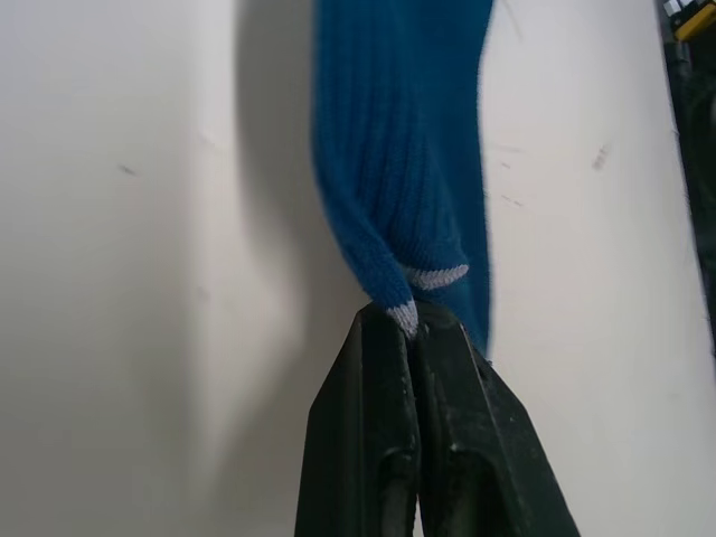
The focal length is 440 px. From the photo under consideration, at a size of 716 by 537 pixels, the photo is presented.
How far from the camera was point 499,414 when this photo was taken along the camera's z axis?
0.063 metres

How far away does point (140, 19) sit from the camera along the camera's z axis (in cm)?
8.8

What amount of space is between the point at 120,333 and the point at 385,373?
0.047m

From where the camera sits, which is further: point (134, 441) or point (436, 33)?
point (436, 33)

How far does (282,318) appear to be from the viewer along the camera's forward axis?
3.48 inches

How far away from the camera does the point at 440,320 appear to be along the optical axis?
0.077 m

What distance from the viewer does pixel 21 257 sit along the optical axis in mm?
72

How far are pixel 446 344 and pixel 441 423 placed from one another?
15 mm

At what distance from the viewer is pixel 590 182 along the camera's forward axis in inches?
5.49

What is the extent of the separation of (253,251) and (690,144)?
0.168 metres

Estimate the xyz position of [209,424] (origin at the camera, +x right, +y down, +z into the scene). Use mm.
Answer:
(-27, 28, 79)

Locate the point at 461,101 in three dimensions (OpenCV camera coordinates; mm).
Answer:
(24, -39, 104)

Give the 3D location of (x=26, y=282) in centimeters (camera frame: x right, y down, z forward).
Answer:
(-5.5, 0.3, 7.2)

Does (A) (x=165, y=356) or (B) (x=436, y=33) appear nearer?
(A) (x=165, y=356)

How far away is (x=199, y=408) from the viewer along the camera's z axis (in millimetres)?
79

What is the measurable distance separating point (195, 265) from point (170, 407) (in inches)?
1.02

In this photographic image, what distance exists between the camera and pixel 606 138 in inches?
5.84

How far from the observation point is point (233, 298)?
8.6 centimetres

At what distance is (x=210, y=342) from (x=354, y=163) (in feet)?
0.142

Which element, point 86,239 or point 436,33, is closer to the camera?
point 86,239
